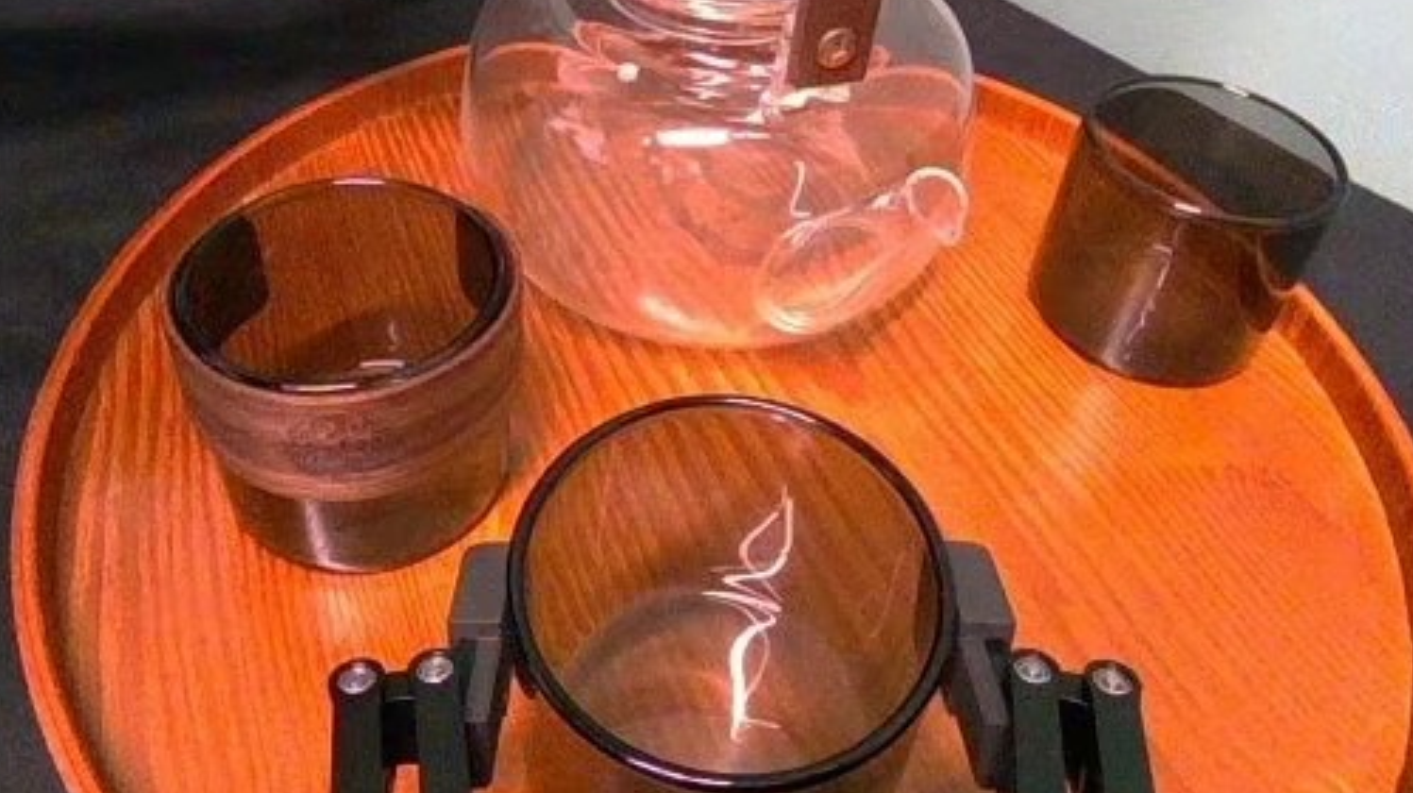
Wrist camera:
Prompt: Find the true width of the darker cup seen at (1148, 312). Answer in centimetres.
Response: roughly 6.3 cm

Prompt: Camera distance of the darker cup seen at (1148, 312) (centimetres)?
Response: Looks like 29.0 cm.

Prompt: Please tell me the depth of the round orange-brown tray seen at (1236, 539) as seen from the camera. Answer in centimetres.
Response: Roughly 26.1 cm from the viewpoint.

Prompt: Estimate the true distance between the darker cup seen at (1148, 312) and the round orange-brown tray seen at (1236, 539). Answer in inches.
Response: I'd say 2.4 in.

